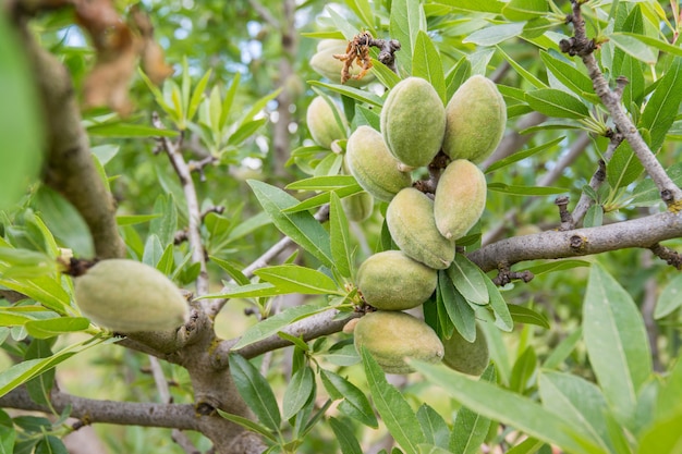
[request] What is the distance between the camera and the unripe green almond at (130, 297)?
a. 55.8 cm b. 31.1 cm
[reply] b
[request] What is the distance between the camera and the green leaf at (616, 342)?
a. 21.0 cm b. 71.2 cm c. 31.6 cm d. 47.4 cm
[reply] c
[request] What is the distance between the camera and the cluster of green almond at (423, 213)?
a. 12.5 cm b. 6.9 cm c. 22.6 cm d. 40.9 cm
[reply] d
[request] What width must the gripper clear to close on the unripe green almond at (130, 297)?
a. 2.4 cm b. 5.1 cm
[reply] a
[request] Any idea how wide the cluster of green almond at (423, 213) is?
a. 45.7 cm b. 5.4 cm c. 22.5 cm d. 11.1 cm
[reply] b
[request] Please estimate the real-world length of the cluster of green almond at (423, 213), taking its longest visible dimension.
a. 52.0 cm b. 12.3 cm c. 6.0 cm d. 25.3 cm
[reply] b
